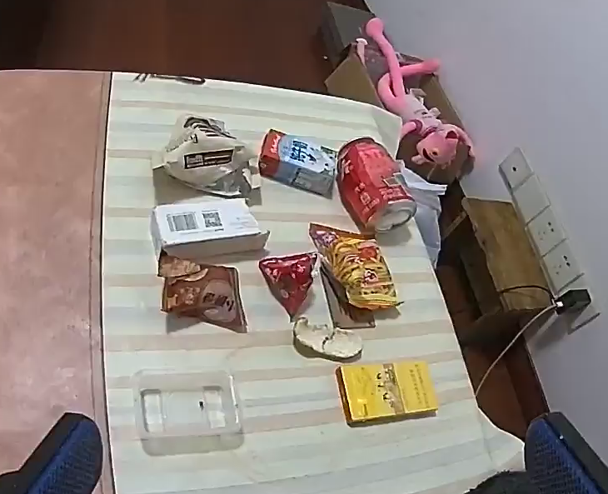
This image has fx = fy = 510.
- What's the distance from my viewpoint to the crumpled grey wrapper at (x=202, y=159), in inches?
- 19.7 in
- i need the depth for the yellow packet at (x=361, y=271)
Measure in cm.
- 52.4 cm
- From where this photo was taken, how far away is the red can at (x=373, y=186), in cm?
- 55.9 cm
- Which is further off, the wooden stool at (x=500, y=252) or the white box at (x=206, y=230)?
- the wooden stool
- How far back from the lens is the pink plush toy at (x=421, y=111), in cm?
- 113.4 cm
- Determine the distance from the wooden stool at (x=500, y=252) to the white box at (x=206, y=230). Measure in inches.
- 27.5 in
